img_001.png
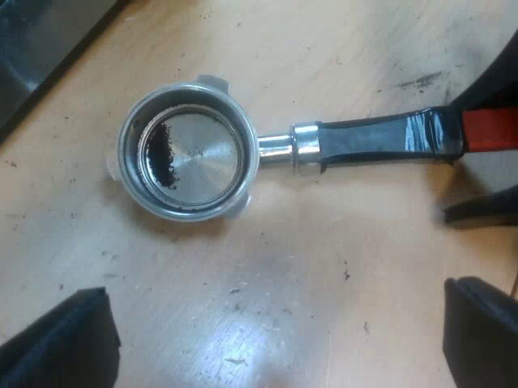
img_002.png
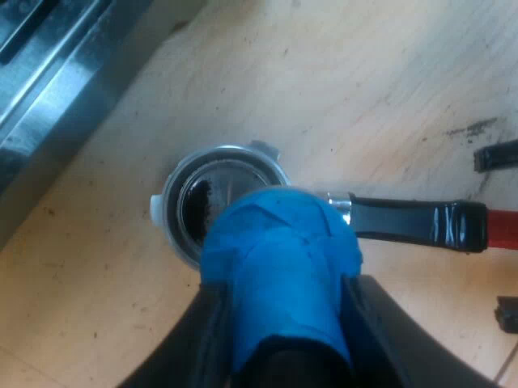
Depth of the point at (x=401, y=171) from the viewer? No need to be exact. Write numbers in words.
twenty-seven centimetres

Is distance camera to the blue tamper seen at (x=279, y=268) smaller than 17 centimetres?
yep

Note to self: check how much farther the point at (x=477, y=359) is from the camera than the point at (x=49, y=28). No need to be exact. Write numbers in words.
eight centimetres

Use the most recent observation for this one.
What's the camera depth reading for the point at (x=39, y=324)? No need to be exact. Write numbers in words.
twenty-four centimetres

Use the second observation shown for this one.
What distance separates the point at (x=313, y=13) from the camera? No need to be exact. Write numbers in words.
twenty-seven centimetres

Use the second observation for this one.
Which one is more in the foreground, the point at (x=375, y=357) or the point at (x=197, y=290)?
the point at (x=375, y=357)

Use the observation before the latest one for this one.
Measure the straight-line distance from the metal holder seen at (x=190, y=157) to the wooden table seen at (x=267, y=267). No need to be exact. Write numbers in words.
seven centimetres

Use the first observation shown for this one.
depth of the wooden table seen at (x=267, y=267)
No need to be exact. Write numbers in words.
twenty-four centimetres

